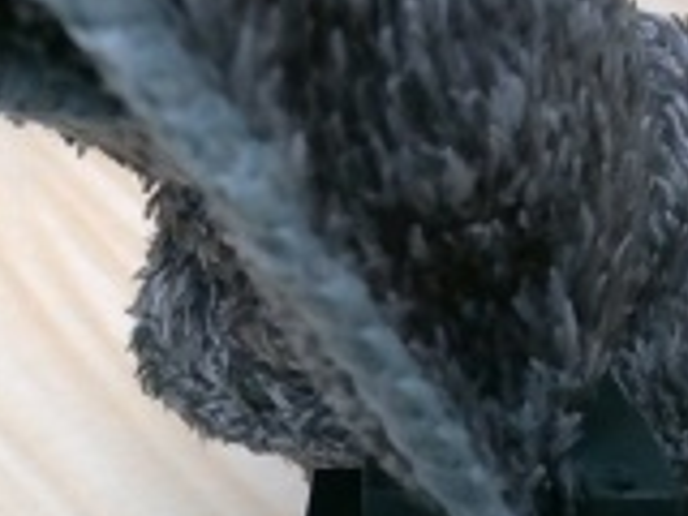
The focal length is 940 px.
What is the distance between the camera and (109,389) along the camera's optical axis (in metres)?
0.210

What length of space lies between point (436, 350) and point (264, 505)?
12.7 centimetres

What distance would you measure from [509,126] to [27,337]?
0.176 meters

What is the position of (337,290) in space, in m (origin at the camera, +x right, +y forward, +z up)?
(0.000, 0.061, -0.002)

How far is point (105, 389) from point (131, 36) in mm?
168

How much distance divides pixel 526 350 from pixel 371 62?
1.09 inches

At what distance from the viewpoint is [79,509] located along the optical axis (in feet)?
0.631

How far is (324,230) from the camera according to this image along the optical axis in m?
0.063

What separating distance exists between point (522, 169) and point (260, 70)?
23 mm

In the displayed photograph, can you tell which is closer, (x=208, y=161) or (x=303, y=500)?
(x=208, y=161)

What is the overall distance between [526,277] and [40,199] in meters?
0.198

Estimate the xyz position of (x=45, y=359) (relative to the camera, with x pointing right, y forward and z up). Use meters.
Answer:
(-0.069, 0.217, -0.024)

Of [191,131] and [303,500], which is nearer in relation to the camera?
[191,131]

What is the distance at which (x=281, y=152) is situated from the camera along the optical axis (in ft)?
0.196

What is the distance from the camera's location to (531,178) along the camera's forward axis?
72 millimetres

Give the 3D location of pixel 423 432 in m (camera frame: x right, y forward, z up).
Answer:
(0.006, 0.065, -0.012)

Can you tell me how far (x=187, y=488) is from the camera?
0.192m

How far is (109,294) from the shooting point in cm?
22.7

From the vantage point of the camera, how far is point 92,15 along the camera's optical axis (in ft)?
0.170

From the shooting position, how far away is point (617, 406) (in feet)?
0.277
